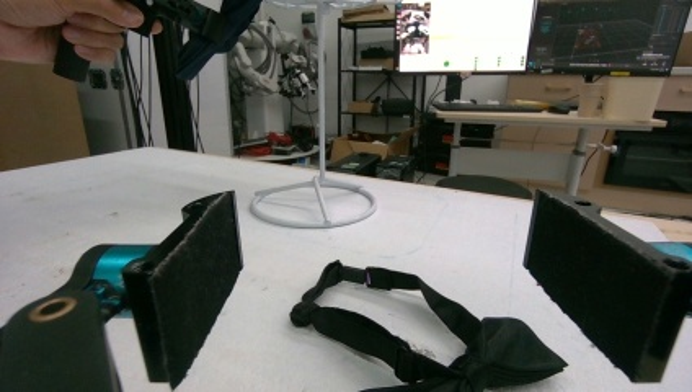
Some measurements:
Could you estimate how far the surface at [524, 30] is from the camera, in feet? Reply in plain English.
Relative to the camera, the surface at [524, 30] sits at a depth of 5.1ft.

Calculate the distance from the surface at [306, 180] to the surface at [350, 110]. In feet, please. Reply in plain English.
Between the surface at [306, 180] and the surface at [350, 110], the distance is 9.3ft.

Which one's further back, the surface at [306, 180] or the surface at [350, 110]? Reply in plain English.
Of the two, the surface at [306, 180] and the surface at [350, 110], the farther is the surface at [350, 110].

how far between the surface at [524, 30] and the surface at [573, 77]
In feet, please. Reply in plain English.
In the real scene, the surface at [524, 30] and the surface at [573, 77] are separated by 2.6ft, point to point.

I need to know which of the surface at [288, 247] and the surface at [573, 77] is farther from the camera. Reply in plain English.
From the camera's viewpoint, the farther of the surface at [288, 247] and the surface at [573, 77] is the surface at [573, 77].

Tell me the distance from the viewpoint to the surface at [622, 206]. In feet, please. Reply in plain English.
Relative to the camera, the surface at [622, 206] sits at a depth of 7.1ft.

